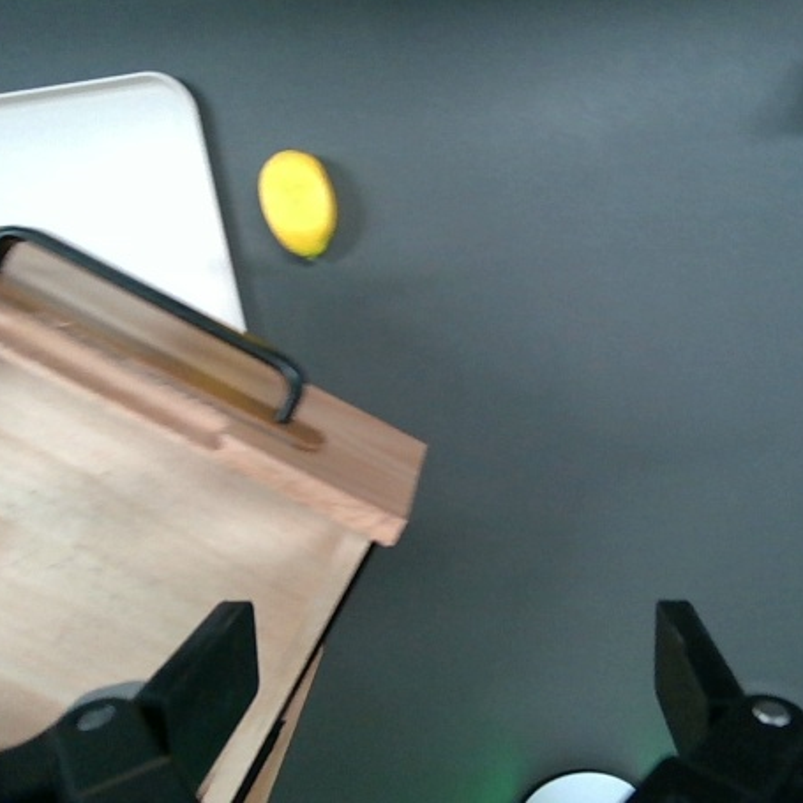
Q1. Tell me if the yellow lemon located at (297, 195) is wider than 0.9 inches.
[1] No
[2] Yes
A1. 2

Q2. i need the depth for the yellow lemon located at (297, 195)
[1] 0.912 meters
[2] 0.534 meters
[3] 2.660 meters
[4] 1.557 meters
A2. 2

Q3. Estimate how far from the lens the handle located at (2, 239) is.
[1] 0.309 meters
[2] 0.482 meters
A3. 1

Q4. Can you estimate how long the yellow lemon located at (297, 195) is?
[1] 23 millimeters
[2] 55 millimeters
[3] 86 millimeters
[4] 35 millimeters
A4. 3

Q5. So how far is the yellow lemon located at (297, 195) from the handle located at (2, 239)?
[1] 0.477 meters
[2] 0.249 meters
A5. 2

